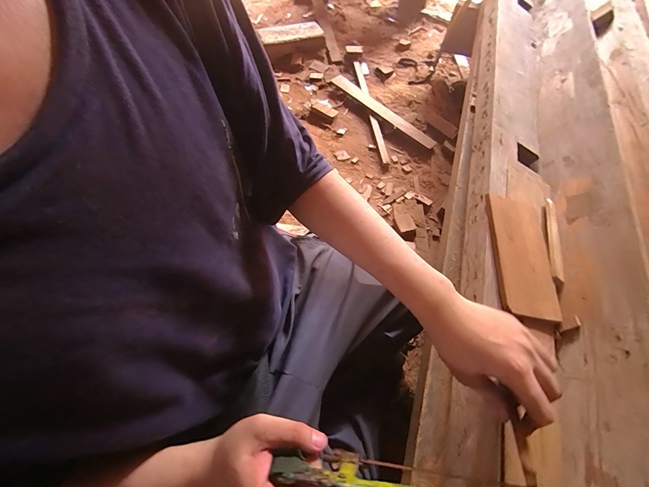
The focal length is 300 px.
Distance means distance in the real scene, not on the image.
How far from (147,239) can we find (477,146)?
2.098 ft

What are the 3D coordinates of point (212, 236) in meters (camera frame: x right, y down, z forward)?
(-0.108, -0.007, 0.288)

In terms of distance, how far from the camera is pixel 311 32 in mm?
1335

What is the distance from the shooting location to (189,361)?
303 mm

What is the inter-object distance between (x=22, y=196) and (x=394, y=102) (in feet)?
4.141

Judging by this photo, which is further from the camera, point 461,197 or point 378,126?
point 378,126

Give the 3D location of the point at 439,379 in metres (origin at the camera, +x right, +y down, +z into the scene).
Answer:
(0.171, 0.202, 0.444)

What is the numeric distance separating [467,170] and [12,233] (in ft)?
2.194

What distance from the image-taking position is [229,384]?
0.373 m

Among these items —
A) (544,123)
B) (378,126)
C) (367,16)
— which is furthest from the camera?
(367,16)

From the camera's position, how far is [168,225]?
23.1 cm

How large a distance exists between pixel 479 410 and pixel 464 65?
1.351 meters

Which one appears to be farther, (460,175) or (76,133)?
(460,175)

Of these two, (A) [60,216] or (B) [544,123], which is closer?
(A) [60,216]

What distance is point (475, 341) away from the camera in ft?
0.993

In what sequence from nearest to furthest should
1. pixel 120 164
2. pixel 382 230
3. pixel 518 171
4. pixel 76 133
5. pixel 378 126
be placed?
pixel 76 133 < pixel 120 164 < pixel 382 230 < pixel 518 171 < pixel 378 126

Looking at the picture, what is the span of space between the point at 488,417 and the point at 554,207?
16.11 inches

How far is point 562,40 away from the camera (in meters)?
0.752

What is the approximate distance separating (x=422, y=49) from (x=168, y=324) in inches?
63.35

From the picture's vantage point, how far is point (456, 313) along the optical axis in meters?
0.320

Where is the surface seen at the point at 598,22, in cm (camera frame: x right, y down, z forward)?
(68.6, -55.3, 74.6)

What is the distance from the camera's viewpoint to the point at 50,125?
148 millimetres

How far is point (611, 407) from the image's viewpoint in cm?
39.4
